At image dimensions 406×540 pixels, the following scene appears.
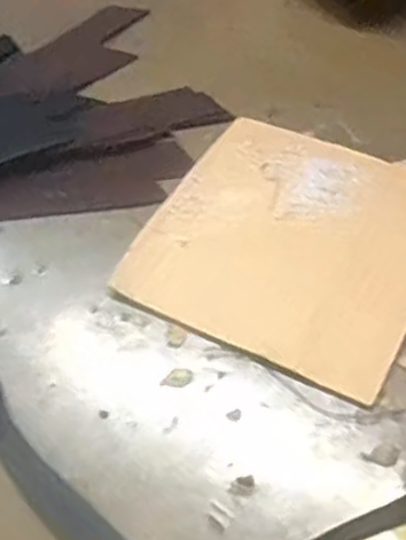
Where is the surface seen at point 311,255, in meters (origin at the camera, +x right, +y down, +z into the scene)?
(0.061, -0.009, 0.429)

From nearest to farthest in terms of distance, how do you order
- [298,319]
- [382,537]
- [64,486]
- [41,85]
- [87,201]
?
1. [382,537]
2. [64,486]
3. [298,319]
4. [87,201]
5. [41,85]

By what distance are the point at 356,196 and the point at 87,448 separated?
0.21 metres

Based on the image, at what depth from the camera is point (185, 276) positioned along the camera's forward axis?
42.6cm

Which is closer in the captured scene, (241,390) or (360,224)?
(241,390)

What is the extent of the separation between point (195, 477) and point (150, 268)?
123 mm

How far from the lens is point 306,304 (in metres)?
0.41

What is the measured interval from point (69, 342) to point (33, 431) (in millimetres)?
52

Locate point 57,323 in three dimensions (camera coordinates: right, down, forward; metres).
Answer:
(-0.078, 0.029, 0.420)

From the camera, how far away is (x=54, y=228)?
0.46 metres

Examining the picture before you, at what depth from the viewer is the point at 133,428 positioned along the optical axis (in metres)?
0.38

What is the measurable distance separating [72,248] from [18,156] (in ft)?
0.28

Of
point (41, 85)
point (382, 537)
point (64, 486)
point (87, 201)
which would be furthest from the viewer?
point (41, 85)

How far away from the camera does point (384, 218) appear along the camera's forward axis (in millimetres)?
436

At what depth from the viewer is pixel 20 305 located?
1.410ft

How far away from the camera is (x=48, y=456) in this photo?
37.0 cm

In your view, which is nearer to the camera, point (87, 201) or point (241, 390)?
point (241, 390)

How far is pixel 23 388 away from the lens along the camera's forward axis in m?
0.40

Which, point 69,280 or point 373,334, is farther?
point 69,280

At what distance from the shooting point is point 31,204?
47.5 cm

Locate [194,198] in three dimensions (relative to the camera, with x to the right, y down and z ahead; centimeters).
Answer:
(-0.5, -4.3, 46.2)

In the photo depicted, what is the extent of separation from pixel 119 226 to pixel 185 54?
17.9 centimetres

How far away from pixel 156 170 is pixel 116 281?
89mm
